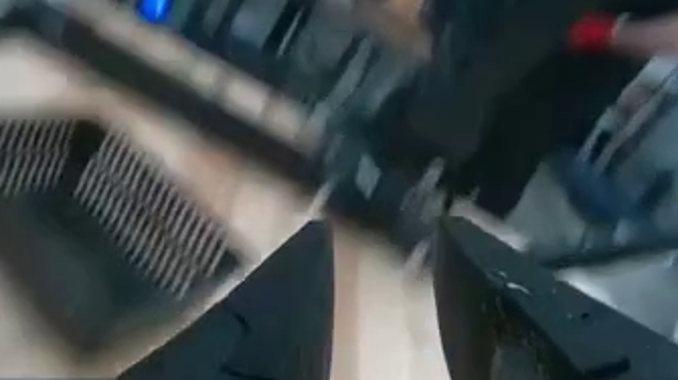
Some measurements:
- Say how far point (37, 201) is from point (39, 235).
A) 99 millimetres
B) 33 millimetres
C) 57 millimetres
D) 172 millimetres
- A
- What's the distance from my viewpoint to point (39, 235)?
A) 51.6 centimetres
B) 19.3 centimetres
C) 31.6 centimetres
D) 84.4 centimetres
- C
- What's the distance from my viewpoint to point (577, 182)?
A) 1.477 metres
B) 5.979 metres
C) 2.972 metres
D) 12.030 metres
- C
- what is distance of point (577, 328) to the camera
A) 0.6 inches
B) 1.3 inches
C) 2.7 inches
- C
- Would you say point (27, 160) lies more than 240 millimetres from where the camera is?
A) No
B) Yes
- B
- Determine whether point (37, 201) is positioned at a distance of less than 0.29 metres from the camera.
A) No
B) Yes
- A
